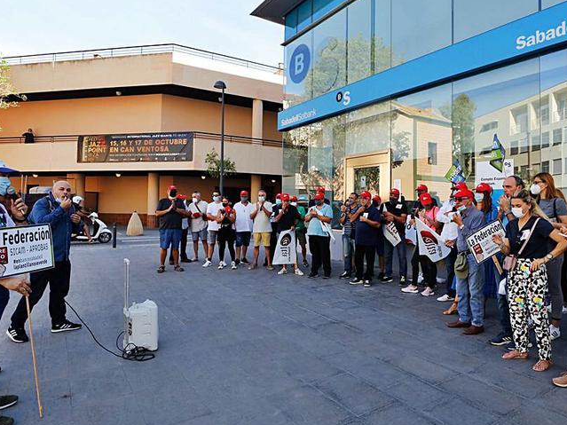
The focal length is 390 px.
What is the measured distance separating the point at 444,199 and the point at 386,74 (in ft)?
11.7

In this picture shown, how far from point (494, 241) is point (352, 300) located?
3182 millimetres

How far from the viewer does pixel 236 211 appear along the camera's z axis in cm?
1025

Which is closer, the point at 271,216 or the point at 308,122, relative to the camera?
the point at 271,216

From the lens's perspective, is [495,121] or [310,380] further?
[495,121]

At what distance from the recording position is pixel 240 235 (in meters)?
10.5

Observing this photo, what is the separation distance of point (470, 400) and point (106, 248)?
1451 centimetres

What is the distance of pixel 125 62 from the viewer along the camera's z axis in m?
24.3

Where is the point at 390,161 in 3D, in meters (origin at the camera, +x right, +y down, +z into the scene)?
(2.78, -1.30, 9.78)

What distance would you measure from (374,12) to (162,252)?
8.37 m

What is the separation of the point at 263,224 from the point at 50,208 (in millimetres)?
5478

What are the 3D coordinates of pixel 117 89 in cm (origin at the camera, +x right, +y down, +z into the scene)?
(-1027, -771, 2522)

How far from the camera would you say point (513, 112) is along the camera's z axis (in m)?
7.12

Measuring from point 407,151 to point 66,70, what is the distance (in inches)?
959

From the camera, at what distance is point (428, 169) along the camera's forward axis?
8.78 meters

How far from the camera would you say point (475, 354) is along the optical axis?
13.8 feet

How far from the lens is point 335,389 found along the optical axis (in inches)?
137

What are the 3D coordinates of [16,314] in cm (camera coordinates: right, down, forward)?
(-325, 125, 503)

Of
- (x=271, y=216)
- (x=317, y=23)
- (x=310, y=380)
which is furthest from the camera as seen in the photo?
(x=317, y=23)

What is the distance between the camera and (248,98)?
25556mm

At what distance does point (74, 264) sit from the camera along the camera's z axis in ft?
37.1

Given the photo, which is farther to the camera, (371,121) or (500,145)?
(371,121)

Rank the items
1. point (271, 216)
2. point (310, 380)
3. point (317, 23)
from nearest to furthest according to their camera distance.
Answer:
1. point (310, 380)
2. point (271, 216)
3. point (317, 23)
